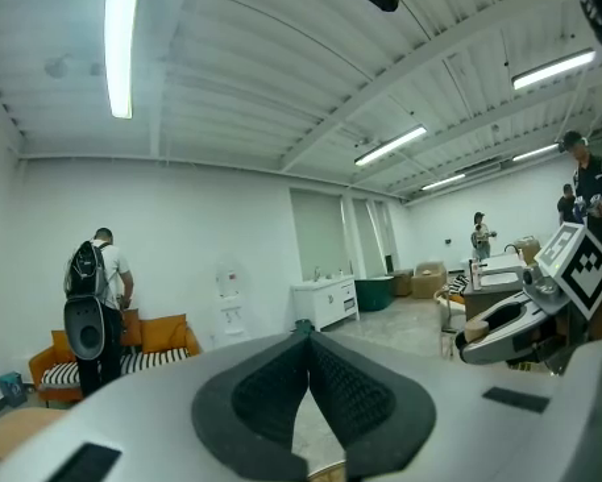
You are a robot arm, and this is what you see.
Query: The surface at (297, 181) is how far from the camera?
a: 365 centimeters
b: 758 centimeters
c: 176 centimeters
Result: a
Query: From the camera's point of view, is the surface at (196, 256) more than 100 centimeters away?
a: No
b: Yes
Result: b
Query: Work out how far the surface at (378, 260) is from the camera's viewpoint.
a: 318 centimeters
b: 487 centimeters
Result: b
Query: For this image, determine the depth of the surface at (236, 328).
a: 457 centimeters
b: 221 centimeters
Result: b
